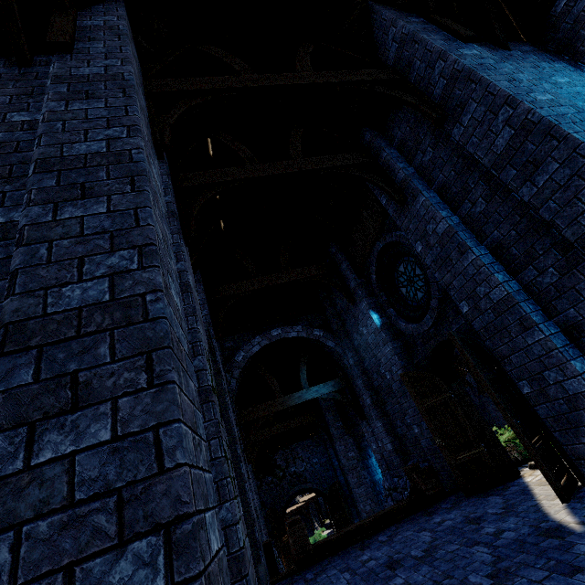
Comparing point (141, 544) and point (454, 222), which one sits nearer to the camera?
point (141, 544)

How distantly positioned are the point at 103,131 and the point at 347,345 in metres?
9.93

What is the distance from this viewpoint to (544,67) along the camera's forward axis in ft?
17.4

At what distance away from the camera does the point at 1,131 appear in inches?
114

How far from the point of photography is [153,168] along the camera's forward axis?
285 cm

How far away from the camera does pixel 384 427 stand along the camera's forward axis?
31.4ft

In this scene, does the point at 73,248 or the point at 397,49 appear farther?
the point at 397,49

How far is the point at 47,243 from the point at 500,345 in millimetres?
5789

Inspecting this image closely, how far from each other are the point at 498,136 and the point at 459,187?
1.14m

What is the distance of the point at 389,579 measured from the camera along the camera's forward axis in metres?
3.87

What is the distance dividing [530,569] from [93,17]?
832 cm

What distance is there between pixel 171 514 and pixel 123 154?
99.2 inches

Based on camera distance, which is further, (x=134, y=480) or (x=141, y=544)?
(x=134, y=480)

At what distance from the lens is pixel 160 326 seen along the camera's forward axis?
1.58 m

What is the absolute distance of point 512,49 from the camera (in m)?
5.71

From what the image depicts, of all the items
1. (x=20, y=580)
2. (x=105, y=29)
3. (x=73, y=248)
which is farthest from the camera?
(x=105, y=29)

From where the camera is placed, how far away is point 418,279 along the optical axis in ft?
23.5

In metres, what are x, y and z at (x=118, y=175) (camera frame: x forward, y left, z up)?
(2.24, 1.33, 0.90)

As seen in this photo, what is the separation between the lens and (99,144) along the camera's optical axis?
2.43 meters

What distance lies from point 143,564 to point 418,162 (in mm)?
6726

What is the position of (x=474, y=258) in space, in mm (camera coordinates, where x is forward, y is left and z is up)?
(4801, -2993, 563)

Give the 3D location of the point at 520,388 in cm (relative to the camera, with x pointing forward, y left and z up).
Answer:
(456, -355, -149)

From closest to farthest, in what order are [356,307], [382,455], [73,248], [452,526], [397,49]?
[73,248] < [452,526] < [397,49] < [356,307] < [382,455]
